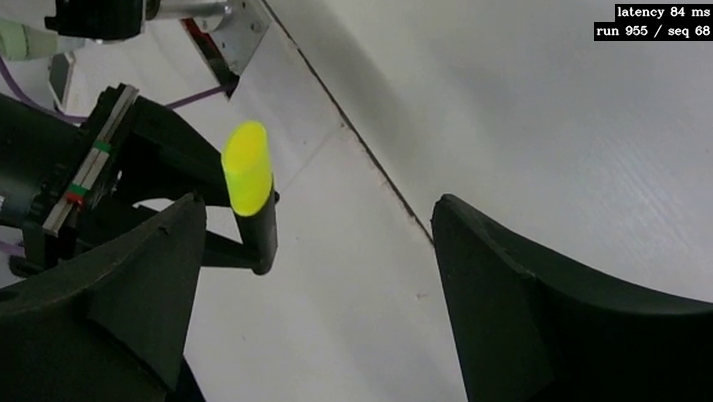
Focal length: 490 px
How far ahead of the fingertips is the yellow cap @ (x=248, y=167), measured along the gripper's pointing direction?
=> 3.0 cm.
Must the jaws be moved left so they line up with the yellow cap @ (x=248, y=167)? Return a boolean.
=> True
